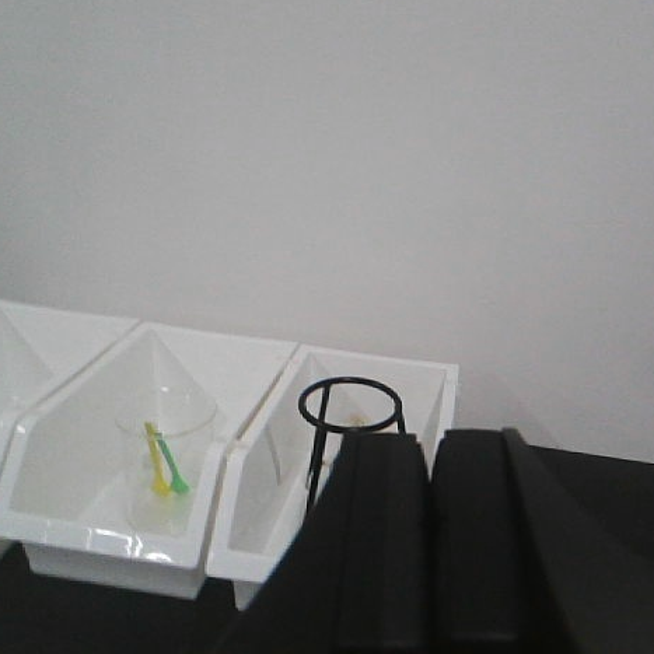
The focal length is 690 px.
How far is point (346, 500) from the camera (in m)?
0.094
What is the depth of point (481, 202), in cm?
66.6
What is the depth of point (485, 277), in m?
0.692
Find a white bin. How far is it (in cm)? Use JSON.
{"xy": [59, 500], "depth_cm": 54.7}
